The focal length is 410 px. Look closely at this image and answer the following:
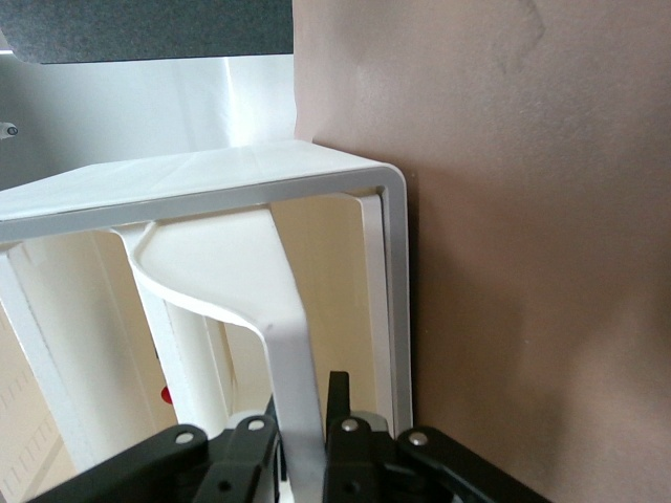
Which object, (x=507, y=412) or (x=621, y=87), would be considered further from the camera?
(x=507, y=412)

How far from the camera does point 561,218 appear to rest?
5.21 inches

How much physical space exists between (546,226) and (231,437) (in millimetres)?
122

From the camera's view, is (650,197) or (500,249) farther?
(500,249)

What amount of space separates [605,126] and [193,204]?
180 mm

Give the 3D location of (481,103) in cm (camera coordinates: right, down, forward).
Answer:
(5.9, -6.3, 16.7)

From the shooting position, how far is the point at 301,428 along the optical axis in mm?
122

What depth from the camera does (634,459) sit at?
0.117 m

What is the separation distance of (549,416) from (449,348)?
81 millimetres

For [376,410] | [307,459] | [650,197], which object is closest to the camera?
[650,197]

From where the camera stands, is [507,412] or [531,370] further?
[507,412]

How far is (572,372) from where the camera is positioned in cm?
13.6

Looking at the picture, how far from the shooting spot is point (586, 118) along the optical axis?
0.117 metres

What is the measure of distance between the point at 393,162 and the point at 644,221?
0.182 m

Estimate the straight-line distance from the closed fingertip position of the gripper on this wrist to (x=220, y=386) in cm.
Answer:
15.5

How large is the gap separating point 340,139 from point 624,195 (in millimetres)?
322

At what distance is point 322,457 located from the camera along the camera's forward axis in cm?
12.4

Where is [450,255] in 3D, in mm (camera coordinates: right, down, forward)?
(58, 0, 213)

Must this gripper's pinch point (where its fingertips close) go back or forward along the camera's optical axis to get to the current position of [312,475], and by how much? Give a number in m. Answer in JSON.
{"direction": "back", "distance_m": 0.040}

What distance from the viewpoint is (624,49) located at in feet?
0.338

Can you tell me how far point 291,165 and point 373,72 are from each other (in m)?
0.091

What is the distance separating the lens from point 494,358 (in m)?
0.184

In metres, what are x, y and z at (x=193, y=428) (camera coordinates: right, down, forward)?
(-0.041, 0.049, 0.115)

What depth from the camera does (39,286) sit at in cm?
22.4

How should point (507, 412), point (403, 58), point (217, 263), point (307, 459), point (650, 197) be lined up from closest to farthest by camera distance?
point (650, 197) → point (307, 459) → point (217, 263) → point (507, 412) → point (403, 58)

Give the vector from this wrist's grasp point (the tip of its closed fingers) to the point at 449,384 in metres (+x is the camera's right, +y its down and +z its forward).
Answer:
(0.075, 0.013, 0.073)

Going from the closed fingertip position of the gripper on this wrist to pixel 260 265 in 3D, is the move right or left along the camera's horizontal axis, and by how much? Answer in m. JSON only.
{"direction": "left", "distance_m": 0.019}
